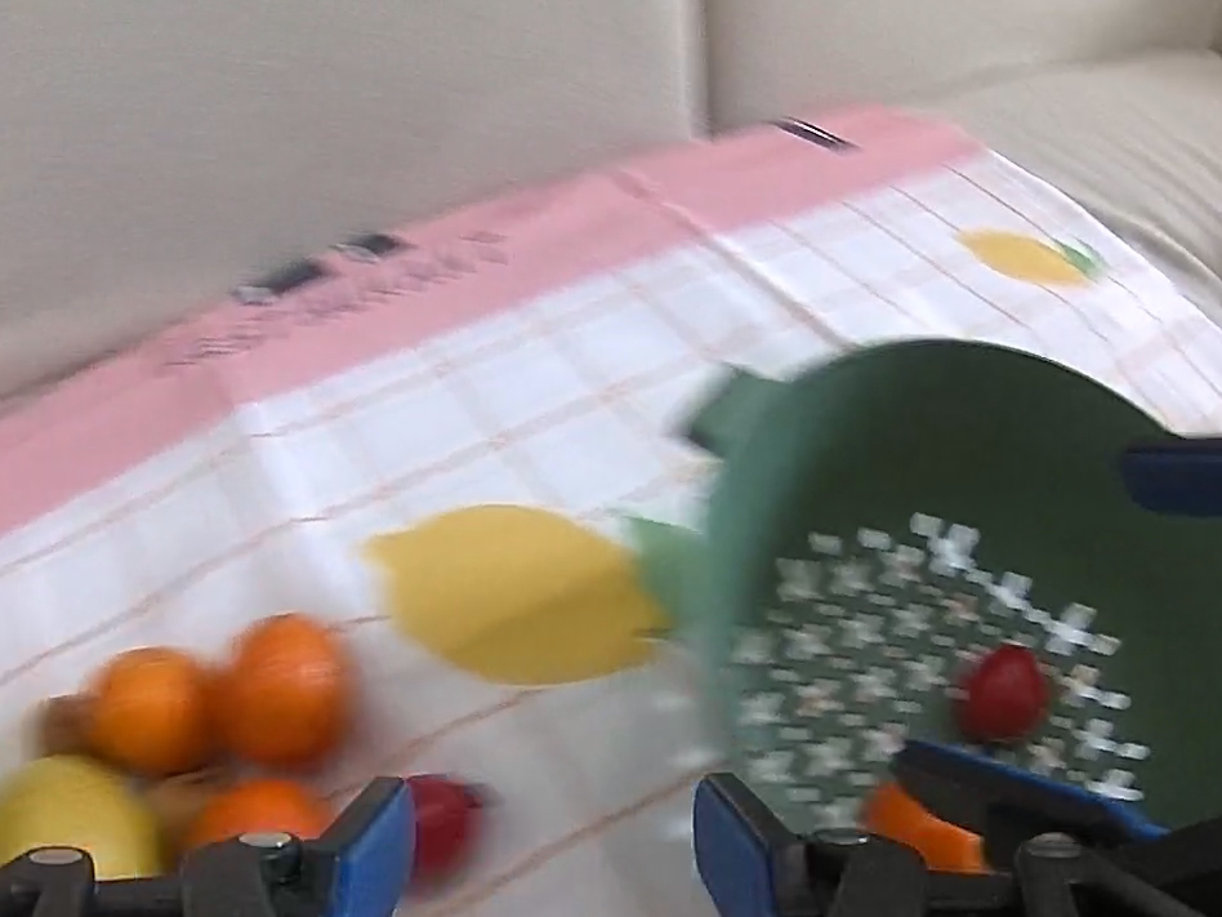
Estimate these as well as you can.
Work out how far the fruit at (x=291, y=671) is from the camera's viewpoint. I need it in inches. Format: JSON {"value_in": 10.5}
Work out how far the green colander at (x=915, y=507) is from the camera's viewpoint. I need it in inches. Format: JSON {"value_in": 13.2}
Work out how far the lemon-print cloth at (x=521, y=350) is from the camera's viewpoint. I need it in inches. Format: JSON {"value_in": 15.9}
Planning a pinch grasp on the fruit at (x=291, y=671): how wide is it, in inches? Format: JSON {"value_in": 1.5}
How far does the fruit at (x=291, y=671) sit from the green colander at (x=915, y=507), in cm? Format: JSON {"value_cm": 22.4}
